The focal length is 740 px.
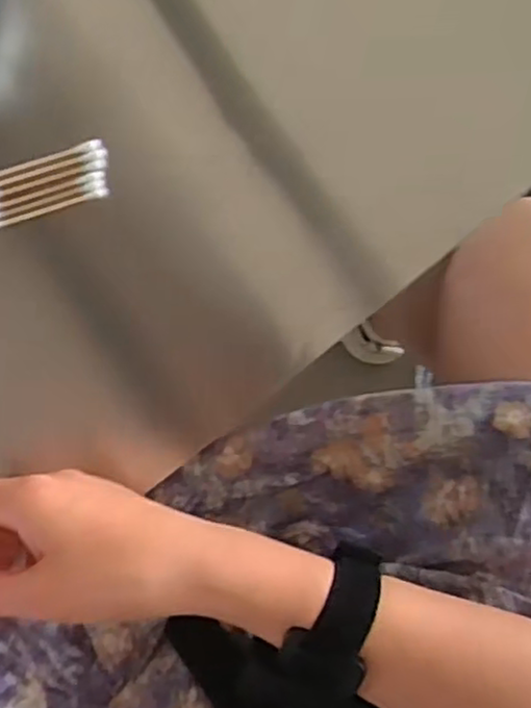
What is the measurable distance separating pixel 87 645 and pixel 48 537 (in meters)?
0.180

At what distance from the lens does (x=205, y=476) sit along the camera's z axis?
0.449 meters

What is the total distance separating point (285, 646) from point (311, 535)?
180mm

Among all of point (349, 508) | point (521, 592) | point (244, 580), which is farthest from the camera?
point (349, 508)

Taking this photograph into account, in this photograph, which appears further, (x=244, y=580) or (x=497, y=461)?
(x=497, y=461)

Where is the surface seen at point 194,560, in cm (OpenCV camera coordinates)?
(-3.0, 8.6, 31.2)

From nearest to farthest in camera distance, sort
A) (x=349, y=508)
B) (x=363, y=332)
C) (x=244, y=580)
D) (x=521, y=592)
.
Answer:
(x=244, y=580) → (x=521, y=592) → (x=349, y=508) → (x=363, y=332)

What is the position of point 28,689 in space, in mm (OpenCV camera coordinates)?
(-141, 200, 447)

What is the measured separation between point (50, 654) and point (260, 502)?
156mm

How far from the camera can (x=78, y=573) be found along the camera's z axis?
0.313 meters

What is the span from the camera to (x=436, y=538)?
390mm

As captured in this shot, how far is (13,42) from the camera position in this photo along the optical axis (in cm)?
43.0

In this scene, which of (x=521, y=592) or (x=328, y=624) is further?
(x=521, y=592)

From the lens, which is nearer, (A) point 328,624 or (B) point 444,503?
(A) point 328,624

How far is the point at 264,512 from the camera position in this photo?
468mm

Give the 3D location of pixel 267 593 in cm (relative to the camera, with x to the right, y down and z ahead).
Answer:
(0.1, 9.8, 30.8)

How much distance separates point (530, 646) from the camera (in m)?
0.336

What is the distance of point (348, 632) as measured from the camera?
1.024ft

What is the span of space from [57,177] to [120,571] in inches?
8.59

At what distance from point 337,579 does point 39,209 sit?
0.251m

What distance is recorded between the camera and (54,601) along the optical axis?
1.037ft

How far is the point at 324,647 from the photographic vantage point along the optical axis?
0.313 m

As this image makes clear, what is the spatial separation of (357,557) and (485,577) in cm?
7.6
